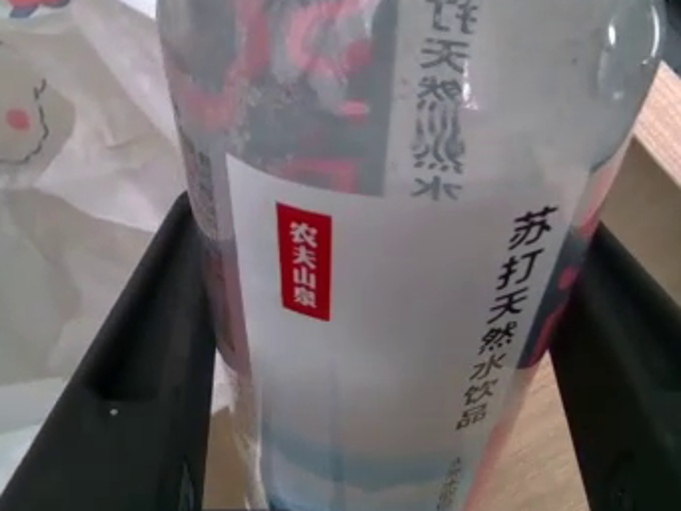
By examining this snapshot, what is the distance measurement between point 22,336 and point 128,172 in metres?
0.115

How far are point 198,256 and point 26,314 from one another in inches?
7.85

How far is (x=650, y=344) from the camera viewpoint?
8.7cm

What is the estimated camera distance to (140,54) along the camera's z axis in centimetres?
28.0

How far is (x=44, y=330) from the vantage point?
263mm

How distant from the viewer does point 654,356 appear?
86mm

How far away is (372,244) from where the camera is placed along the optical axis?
0.071m

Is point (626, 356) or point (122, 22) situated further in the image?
point (122, 22)

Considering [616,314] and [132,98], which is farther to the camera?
[132,98]

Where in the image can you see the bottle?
(418, 174)

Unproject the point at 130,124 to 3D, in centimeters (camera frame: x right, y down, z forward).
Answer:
(-11.0, -6.8, 33.2)

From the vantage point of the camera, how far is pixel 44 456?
0.225 ft

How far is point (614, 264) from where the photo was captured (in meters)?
0.098

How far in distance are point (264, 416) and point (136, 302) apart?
29 mm

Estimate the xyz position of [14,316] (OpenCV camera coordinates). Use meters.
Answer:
(-0.133, 0.025, 0.259)

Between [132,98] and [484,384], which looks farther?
[132,98]

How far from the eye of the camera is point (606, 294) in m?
0.094

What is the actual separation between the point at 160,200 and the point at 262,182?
0.927ft
